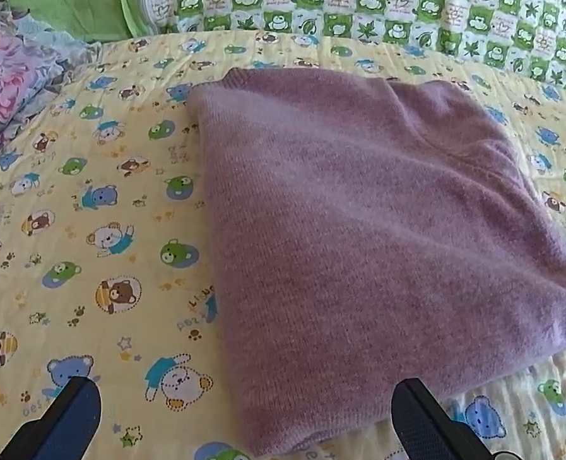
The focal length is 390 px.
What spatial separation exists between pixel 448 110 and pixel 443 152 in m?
0.058

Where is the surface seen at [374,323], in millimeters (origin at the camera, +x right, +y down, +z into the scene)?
(40, 40, 163)

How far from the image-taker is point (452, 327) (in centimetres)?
16.2

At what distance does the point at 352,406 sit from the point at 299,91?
264 millimetres

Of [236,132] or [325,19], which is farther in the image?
[325,19]

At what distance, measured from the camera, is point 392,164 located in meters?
0.239

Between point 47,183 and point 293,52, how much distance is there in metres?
0.322

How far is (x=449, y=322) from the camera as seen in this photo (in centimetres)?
16.4

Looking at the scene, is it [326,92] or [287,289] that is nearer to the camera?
[287,289]

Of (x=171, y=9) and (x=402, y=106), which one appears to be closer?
(x=402, y=106)

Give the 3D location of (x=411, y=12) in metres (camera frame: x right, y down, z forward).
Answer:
(0.178, -0.298, 0.452)

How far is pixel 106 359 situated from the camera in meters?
0.196

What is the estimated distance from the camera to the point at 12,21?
389 mm

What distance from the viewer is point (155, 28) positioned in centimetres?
47.7

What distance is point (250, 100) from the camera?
310 mm

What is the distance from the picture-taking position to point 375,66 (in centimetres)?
44.0

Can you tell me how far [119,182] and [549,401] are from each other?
36.6 cm
